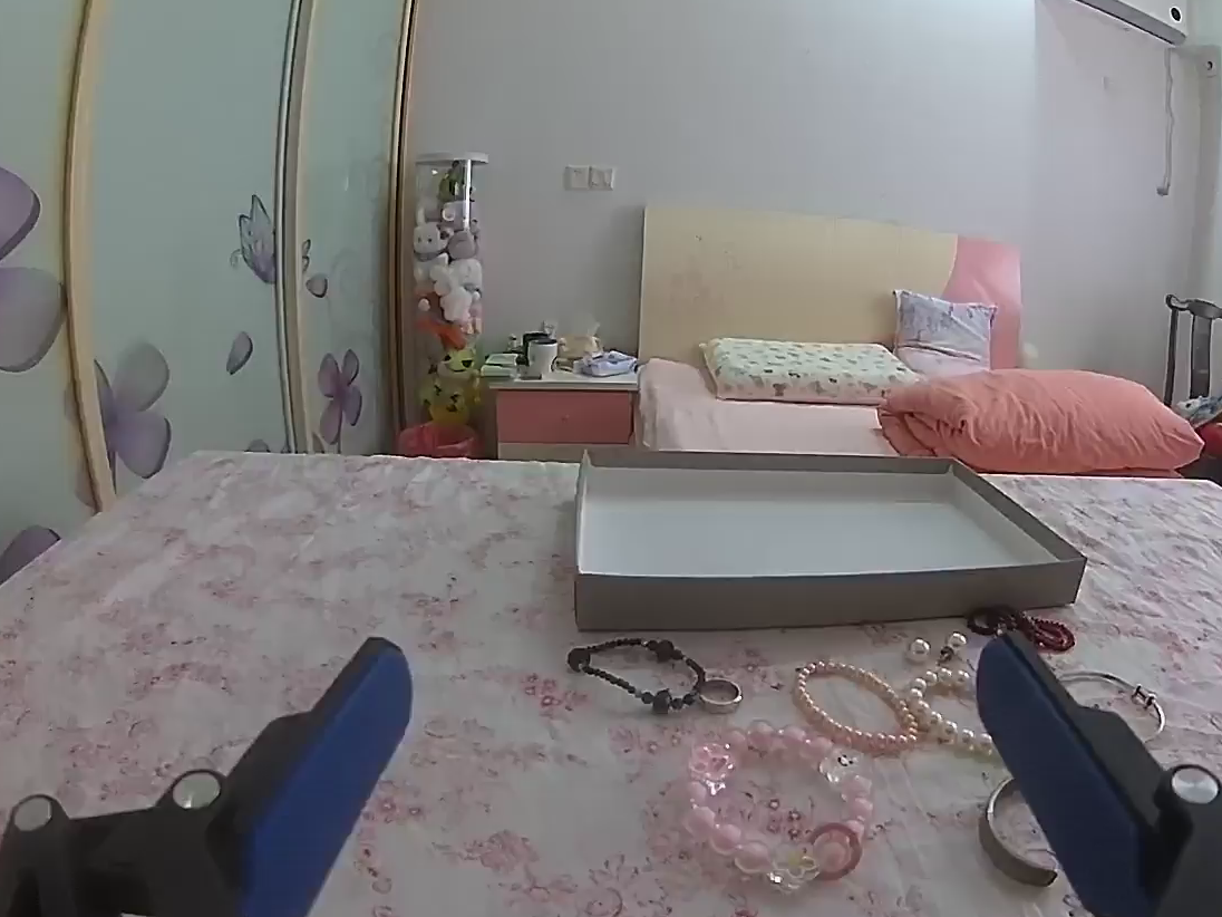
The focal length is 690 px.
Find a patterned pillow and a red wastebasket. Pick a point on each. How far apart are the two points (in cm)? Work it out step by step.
Patterned pillow: at (745, 368), depth ≈ 204.9 cm
Red wastebasket: at (429, 438), depth ≈ 207.5 cm
Offset across the image ≈ 101.9 cm
Depth offset = 207.5 − 204.9 = 2.6 cm
Distance = √(offset across the image² + depth offset²) = √(101.9² + 2.6²) = 101.9 cm
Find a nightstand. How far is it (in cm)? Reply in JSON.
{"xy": [565, 414], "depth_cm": 213.3}
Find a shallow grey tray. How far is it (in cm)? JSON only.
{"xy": [684, 539], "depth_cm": 47.1}
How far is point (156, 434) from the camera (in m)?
0.923
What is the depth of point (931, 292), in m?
2.442
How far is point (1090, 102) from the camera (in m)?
2.343
